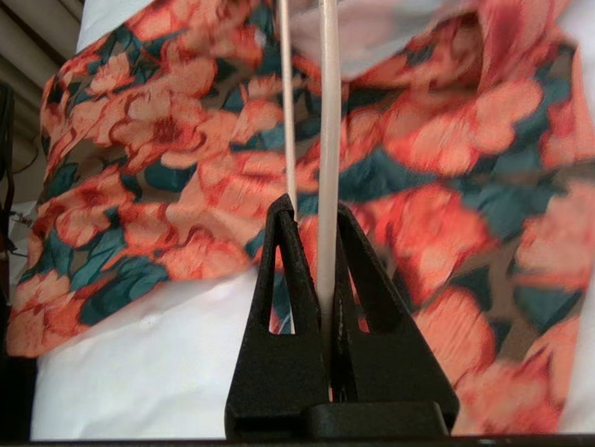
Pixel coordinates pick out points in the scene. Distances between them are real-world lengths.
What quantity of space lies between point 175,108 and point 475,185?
27.8cm

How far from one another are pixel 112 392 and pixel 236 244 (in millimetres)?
142

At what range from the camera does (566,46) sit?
251 millimetres

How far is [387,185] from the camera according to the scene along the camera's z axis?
10.32 inches

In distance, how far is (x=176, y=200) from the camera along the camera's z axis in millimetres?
341

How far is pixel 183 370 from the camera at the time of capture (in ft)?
0.887

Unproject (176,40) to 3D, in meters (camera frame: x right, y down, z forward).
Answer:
(-0.129, -0.195, 0.420)

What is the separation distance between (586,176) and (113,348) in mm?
334

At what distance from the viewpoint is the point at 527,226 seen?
222 mm

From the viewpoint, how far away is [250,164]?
0.328 meters

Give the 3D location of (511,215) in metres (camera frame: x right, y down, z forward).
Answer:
(0.119, -0.004, 0.228)

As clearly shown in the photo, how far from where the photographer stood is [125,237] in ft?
1.129

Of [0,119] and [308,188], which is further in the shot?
[0,119]

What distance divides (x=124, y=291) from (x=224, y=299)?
77mm

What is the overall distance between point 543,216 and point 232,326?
0.200 metres

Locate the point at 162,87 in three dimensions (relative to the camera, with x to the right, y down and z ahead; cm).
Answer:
(-12.7, -12.8, 37.0)

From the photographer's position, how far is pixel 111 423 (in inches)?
10.75

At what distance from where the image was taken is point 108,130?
15.24 inches

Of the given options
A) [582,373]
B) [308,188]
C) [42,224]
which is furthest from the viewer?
[42,224]

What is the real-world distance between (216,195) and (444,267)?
0.180 metres

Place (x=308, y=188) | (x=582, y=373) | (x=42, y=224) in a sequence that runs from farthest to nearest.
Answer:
(x=42, y=224), (x=308, y=188), (x=582, y=373)

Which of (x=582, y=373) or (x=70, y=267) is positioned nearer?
(x=582, y=373)
